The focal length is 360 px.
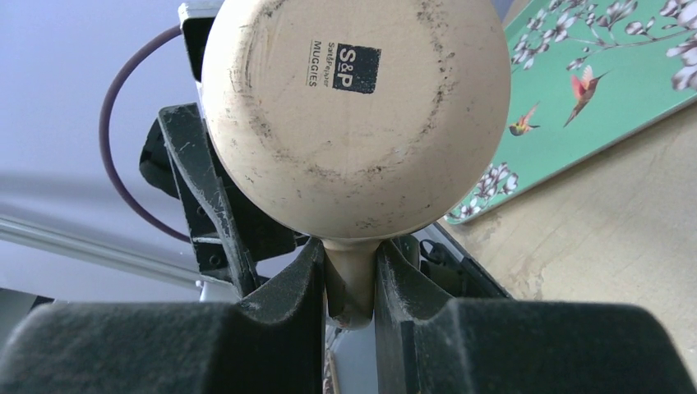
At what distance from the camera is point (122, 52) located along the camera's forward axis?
0.557 meters

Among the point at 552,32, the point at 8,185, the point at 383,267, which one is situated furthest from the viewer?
the point at 8,185

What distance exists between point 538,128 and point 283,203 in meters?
0.434

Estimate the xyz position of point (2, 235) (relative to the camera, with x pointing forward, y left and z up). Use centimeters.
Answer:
(59.6, 59.6, -5.4)

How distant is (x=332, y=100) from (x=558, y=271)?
13.91 inches

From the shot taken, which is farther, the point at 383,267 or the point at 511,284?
the point at 511,284

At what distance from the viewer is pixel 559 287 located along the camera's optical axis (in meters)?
0.346

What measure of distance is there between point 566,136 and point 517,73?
0.553 ft

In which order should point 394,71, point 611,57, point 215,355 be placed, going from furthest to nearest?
point 611,57 → point 394,71 → point 215,355

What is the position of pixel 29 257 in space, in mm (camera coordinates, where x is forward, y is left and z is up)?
(764, 707, -118)

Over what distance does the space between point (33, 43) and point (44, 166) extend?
197mm

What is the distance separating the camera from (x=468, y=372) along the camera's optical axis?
3.8 centimetres

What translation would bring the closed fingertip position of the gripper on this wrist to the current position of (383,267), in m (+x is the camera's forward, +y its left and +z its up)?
(-0.041, -0.010, -0.004)

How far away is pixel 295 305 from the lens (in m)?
0.075

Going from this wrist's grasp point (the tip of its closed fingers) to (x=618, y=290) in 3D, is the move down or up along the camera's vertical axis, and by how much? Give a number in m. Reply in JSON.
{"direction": "down", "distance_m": 0.058}

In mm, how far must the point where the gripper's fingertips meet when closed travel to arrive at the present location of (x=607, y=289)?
272

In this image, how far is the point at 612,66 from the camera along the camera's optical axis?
0.366 metres

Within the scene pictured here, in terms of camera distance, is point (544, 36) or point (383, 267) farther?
point (544, 36)

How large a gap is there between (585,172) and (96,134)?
717 millimetres

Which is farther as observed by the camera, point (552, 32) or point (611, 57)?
point (552, 32)

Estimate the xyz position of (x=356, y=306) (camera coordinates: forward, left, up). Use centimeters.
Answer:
(12.1, 0.0, -3.5)

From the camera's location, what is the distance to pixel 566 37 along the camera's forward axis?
445 millimetres

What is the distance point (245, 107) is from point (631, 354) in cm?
8.1

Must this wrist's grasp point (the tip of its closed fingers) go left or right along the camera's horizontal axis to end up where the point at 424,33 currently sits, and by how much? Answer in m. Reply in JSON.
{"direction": "right", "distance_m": 0.017}

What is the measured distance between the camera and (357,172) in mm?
85

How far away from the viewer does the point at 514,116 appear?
493mm

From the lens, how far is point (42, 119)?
0.574 meters
